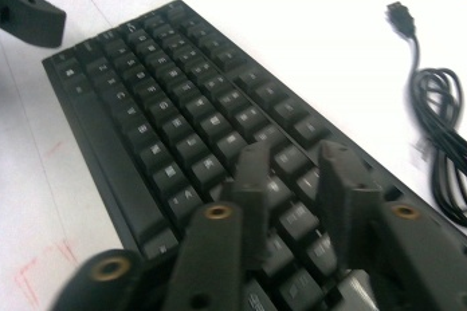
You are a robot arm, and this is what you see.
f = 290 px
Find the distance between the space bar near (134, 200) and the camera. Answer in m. 0.150
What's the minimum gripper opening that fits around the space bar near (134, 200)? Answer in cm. 1.6
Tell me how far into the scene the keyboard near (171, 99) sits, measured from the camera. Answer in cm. 19.6
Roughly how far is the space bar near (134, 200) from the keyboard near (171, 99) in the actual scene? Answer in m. 0.075
